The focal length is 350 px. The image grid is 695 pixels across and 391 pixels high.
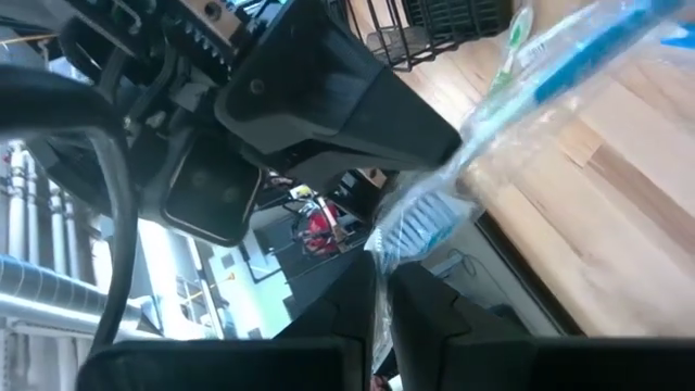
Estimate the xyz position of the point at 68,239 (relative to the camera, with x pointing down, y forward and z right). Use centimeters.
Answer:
(33.6, 287.9, -232.6)

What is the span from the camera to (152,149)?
14.5 cm

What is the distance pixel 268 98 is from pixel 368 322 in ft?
0.301

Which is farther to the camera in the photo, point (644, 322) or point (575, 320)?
point (575, 320)

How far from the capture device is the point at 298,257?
3.923 meters

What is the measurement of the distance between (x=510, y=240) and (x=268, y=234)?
3.718m

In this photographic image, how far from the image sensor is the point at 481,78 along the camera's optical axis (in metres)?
0.366

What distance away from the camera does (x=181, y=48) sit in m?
0.124

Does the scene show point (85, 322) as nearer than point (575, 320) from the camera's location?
No

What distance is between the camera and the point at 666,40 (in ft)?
0.639

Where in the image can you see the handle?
(565,65)

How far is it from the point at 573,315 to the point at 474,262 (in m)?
2.656

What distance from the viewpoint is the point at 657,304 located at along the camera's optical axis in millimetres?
291

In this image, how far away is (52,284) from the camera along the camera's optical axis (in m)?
2.079

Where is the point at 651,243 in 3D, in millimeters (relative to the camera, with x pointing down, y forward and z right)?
(35, 270, 234)

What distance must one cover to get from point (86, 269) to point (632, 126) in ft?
11.912

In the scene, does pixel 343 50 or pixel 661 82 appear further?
pixel 661 82

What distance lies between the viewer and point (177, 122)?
148 millimetres
